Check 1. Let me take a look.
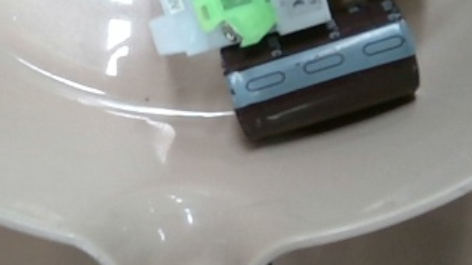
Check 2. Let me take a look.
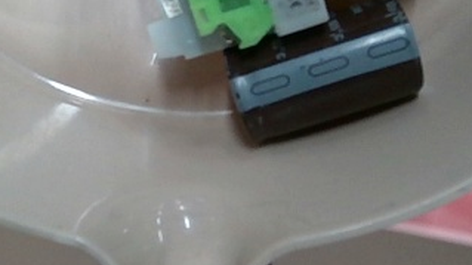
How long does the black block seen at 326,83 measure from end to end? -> 0.058 metres.
